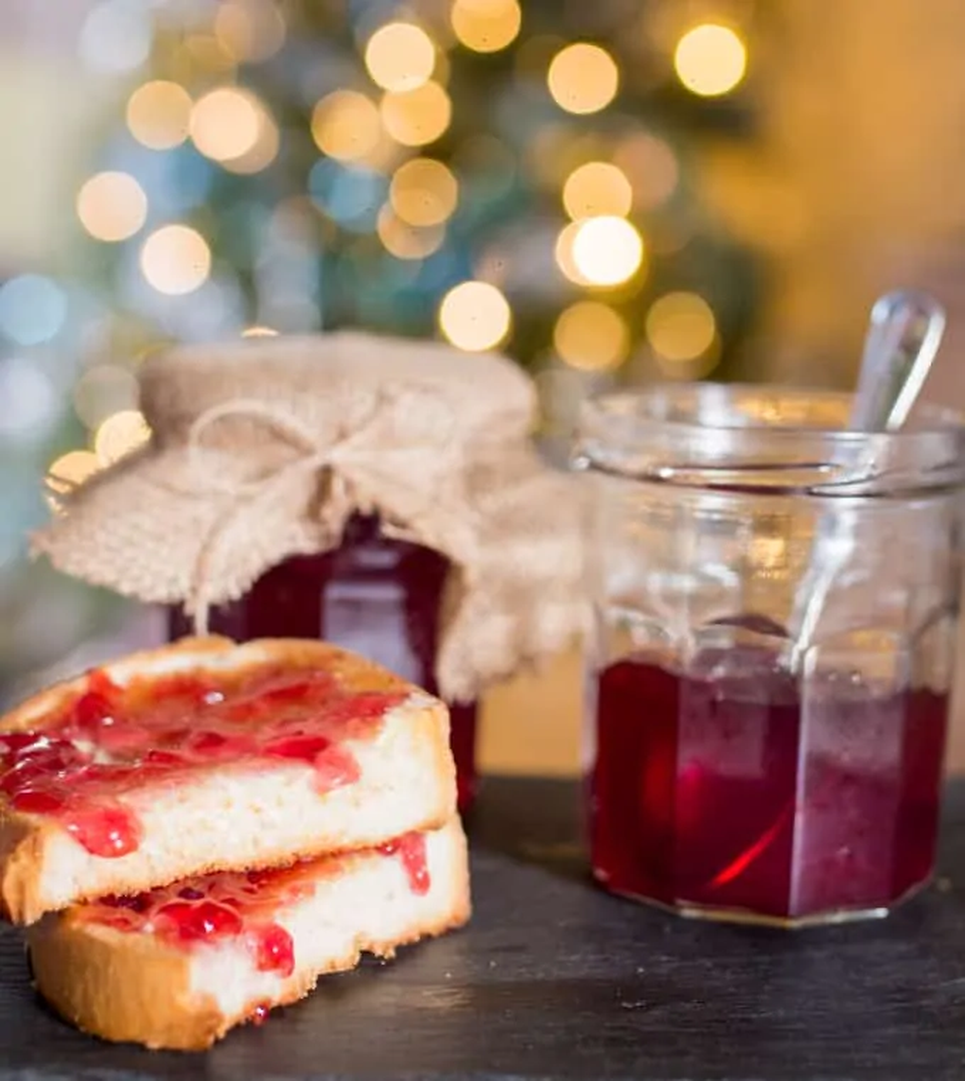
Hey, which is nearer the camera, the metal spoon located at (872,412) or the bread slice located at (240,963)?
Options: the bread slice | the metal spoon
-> the bread slice
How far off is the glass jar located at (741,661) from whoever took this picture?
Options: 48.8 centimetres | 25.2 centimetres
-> 48.8 centimetres
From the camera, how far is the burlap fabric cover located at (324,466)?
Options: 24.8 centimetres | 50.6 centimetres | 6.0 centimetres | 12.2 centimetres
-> 50.6 centimetres
